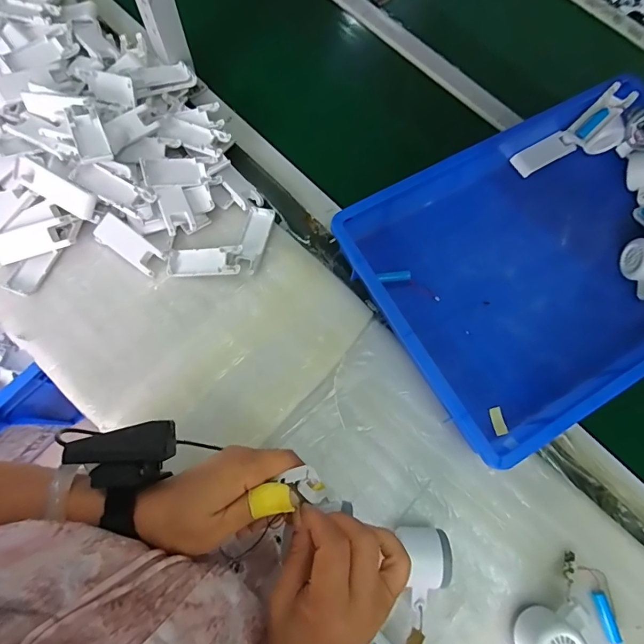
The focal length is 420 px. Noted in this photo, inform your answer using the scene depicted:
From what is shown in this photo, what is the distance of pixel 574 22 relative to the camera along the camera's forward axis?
2.611ft

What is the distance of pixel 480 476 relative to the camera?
1.720ft

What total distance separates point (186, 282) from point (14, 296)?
0.730 ft

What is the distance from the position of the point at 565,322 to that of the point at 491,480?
248 mm

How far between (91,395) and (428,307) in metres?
0.46

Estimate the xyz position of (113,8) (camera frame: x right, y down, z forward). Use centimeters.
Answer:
(-34.5, -51.8, 69.8)

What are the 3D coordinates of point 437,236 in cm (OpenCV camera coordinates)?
(16.8, -12.5, 61.4)

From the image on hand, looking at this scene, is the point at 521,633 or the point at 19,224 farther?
the point at 19,224

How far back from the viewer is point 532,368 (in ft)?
1.88

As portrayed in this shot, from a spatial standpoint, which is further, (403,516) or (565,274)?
(565,274)

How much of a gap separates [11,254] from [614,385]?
2.557 ft

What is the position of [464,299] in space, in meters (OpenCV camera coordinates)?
(0.201, -0.032, 0.597)

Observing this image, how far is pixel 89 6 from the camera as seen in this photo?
690mm

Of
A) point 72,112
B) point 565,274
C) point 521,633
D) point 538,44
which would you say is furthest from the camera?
point 538,44

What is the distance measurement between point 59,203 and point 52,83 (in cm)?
18.3

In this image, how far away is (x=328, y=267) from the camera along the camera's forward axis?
1.936 ft

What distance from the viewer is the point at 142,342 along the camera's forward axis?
0.55 m

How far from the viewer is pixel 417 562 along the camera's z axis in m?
0.45

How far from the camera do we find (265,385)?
546 mm

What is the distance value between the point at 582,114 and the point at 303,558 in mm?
718

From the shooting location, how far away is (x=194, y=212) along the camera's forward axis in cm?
59.2

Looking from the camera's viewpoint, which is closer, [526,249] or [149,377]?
[149,377]

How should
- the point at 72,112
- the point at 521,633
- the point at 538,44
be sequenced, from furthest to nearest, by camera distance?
1. the point at 538,44
2. the point at 72,112
3. the point at 521,633
